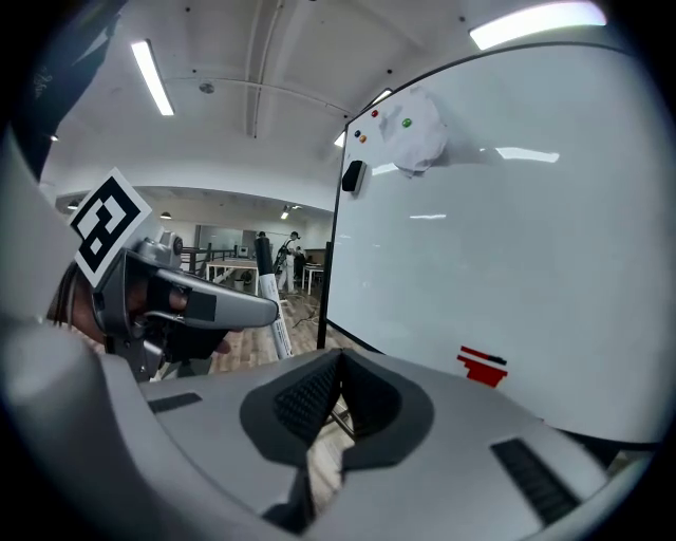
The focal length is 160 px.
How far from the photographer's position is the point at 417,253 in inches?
14.02

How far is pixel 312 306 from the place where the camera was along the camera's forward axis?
3.27 metres

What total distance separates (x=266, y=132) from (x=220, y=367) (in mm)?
3727

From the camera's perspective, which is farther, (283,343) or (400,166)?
(400,166)

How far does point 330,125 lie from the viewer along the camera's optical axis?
7.412 feet

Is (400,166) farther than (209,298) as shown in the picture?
Yes

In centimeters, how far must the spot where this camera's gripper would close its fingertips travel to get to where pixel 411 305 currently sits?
31.3

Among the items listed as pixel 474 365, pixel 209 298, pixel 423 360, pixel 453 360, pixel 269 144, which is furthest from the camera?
pixel 269 144

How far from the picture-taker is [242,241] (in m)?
4.67

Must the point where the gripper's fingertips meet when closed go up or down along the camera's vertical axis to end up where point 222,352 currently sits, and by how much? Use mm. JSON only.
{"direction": "down", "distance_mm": 34}

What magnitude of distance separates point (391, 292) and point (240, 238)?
553.4 centimetres

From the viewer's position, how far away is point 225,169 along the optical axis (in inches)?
88.11

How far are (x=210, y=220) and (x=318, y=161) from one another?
11.495 ft

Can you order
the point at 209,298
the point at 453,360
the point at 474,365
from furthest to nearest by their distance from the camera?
the point at 453,360 > the point at 474,365 > the point at 209,298

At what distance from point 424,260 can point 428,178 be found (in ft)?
0.68

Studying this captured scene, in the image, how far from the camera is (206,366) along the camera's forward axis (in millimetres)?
1020

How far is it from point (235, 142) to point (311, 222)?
10.163 feet

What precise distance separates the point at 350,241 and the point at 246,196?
3.06m

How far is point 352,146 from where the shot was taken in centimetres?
56.2

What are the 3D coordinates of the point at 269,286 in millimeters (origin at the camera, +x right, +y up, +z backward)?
(-71, -18, -152)

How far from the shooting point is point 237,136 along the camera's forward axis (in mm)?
2168

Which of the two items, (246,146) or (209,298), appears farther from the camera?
(246,146)

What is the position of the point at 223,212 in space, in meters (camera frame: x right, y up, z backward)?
(-3.462, 1.667, -3.943)

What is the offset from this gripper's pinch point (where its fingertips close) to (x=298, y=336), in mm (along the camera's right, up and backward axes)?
(-583, -889, -1985)

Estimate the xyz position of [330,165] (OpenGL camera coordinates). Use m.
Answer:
(-0.237, 2.352, -3.225)

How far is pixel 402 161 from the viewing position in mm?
377

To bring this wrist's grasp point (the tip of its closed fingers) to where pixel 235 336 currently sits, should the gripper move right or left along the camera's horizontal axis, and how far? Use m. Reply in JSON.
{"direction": "left", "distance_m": 1.262}
